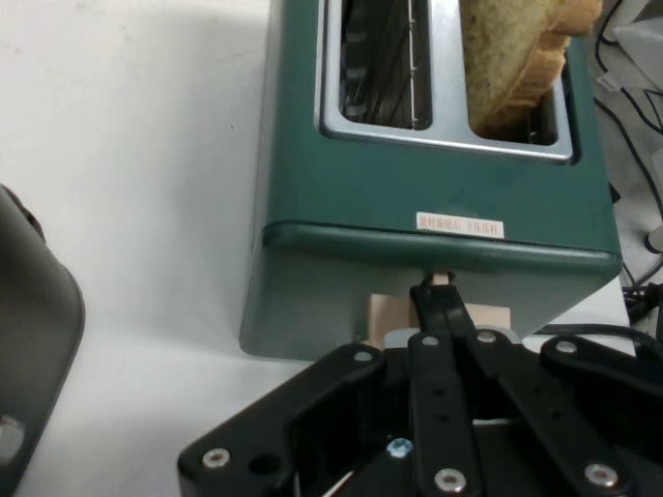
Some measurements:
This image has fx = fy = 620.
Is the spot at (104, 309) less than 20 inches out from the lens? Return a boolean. True
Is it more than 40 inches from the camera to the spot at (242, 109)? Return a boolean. False
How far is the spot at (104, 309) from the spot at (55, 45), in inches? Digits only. 7.3
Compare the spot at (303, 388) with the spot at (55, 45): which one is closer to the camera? spot at (303, 388)
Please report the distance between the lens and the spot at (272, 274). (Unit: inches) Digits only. 9.0
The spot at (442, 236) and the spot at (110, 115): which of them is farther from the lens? spot at (110, 115)
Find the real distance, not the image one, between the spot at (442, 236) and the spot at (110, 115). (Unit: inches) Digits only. 10.7
